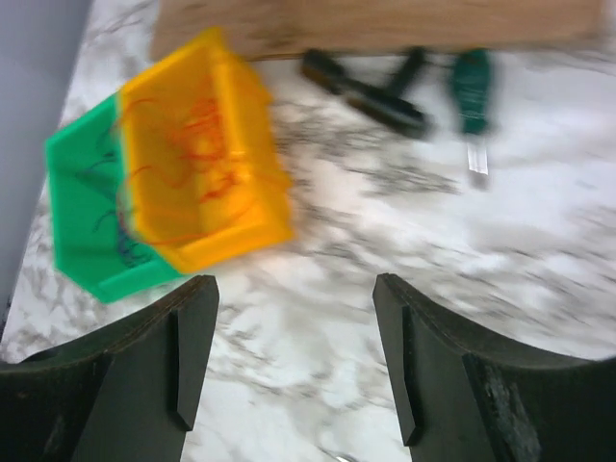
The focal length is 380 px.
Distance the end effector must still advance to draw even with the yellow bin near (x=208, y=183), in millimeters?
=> 207
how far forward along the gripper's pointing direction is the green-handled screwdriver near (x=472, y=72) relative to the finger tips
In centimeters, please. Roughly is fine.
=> 17
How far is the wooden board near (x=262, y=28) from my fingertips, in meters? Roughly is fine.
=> 0.31
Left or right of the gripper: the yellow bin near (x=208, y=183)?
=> left
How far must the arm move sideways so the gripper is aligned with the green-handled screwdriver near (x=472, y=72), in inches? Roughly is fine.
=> 5 to the right
